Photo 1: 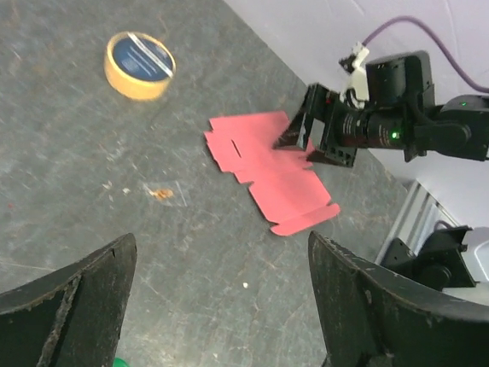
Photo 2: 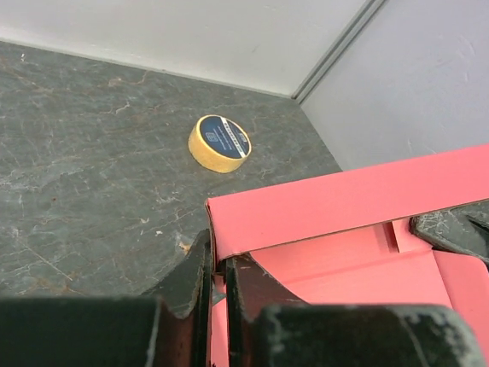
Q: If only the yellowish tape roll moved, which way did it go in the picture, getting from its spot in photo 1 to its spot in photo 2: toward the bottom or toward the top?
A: toward the bottom
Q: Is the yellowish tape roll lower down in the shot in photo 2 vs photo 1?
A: yes
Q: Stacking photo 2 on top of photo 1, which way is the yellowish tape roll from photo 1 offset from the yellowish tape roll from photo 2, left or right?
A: left
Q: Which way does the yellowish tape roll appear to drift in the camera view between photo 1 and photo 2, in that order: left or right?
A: right
